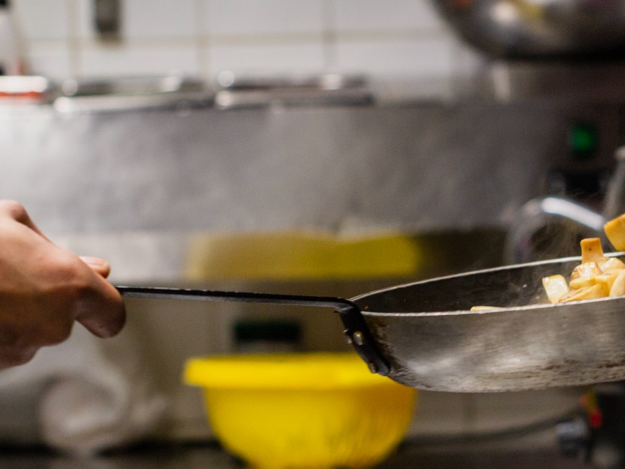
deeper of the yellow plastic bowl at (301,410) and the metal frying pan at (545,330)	the yellow plastic bowl
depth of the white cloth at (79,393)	195 centimetres
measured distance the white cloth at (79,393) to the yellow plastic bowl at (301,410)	36 centimetres
